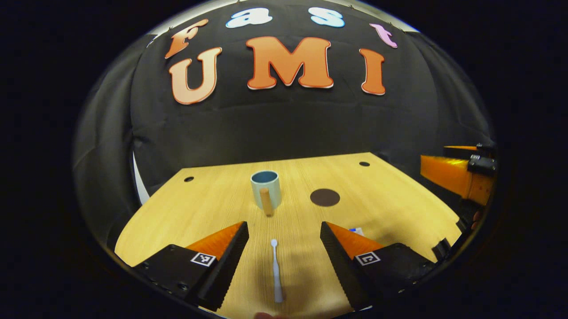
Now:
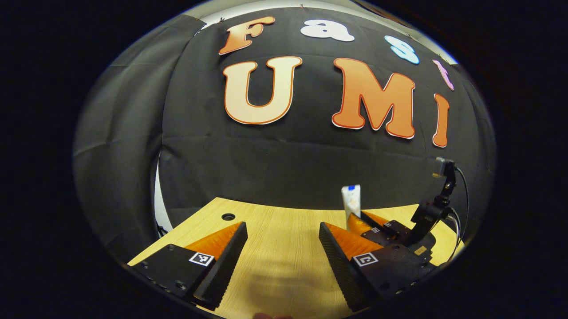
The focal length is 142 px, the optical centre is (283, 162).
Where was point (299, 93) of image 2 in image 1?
[222, 72]
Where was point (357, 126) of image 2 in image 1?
[270, 85]
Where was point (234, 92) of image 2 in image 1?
[178, 84]
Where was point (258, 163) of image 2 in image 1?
[203, 131]
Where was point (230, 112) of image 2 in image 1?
[177, 98]
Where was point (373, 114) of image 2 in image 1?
[283, 73]
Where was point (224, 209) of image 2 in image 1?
[187, 175]
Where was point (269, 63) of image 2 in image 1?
[198, 57]
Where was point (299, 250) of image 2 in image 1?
[236, 190]
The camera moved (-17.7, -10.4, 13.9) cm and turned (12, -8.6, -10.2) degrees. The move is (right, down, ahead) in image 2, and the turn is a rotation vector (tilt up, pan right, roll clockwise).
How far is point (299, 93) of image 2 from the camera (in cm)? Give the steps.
In image 1: (222, 72)
Lens distortion: too large to triangulate
Depth by eye ≈ 44.4 cm
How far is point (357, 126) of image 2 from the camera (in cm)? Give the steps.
In image 1: (270, 85)
Lens distortion: too large to triangulate
Depth by eye ≈ 44.4 cm
